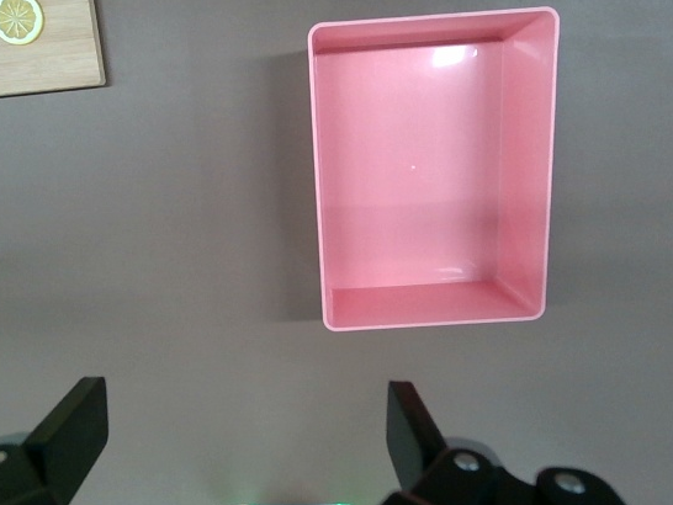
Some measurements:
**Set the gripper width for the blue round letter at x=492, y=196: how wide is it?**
I don't see a blue round letter.

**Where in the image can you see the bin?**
x=526, y=165

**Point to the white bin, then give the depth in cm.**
I'd need a view that shows the white bin, and this one doesn't.

